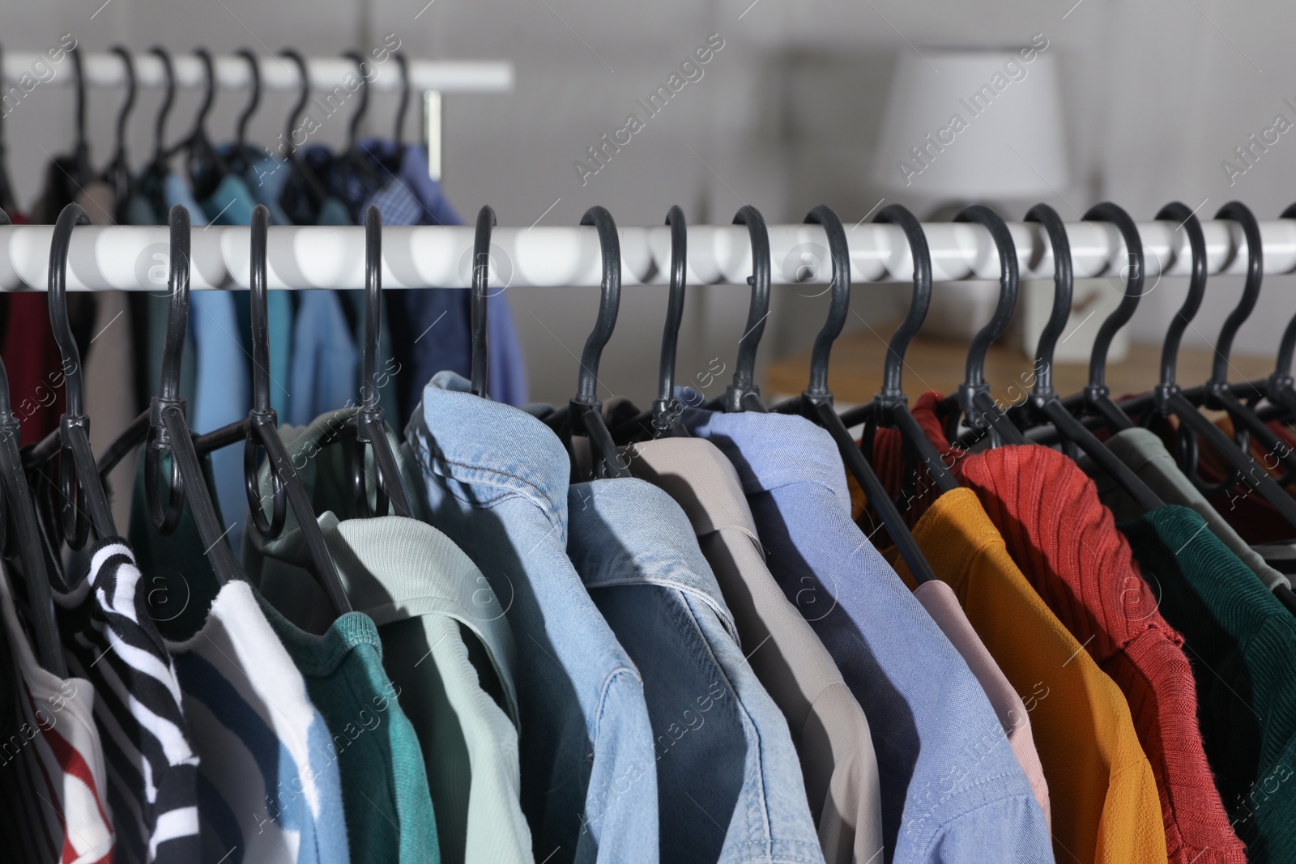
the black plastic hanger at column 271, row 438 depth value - 36.4 in
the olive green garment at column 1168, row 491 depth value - 40.7 in
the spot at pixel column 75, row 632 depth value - 33.9 in
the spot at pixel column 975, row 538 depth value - 36.7 in
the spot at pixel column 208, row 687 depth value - 32.5 in
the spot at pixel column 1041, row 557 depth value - 37.4 in
